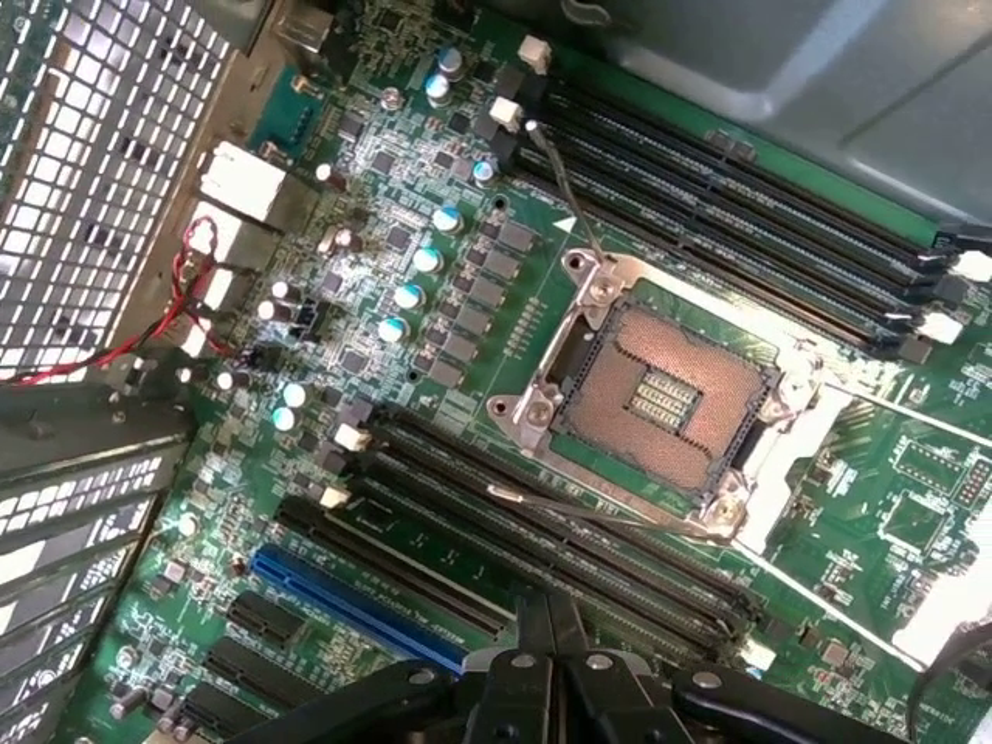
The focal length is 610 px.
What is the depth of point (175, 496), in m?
0.227
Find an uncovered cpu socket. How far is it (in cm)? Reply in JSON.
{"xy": [659, 388], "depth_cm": 20.7}
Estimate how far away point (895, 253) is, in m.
0.192
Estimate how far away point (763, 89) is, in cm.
17.9
